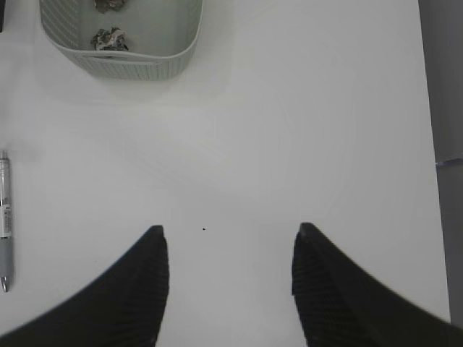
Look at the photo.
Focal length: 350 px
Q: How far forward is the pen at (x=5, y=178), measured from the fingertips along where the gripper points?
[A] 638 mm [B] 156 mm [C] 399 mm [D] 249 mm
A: [D]
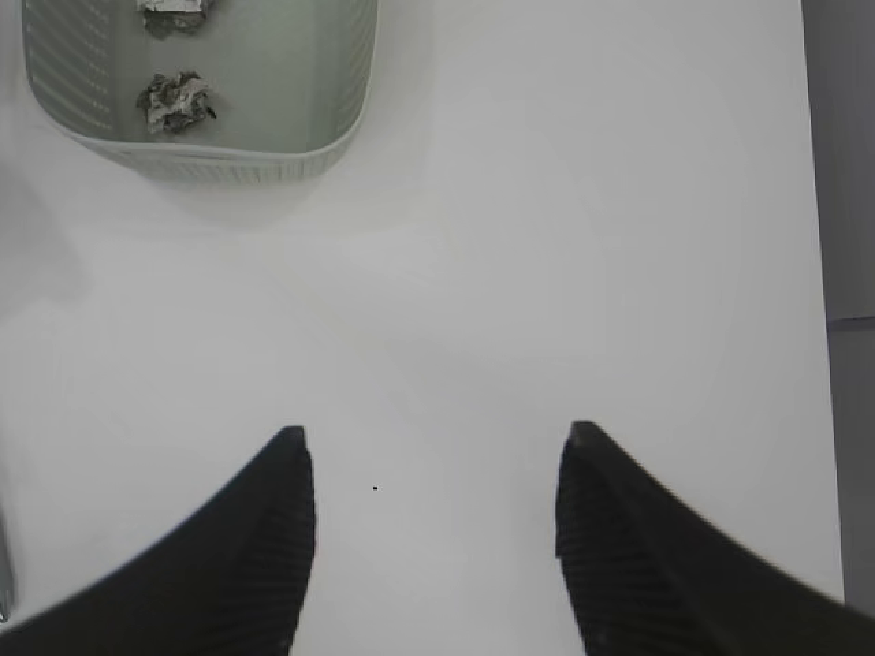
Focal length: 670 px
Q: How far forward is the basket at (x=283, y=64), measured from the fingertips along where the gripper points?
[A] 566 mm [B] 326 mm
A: [B]
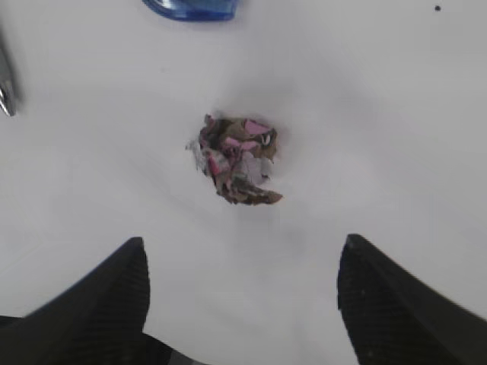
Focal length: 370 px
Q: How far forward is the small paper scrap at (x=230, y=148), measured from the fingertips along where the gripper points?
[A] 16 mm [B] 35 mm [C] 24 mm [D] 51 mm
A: [D]
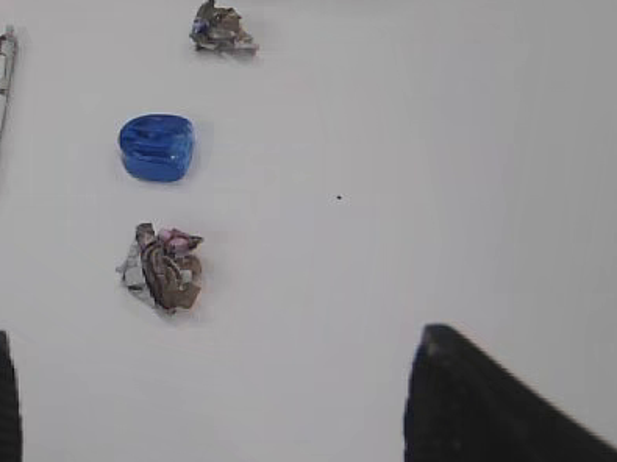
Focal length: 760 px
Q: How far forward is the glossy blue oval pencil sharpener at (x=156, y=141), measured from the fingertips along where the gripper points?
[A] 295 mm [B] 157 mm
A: [A]
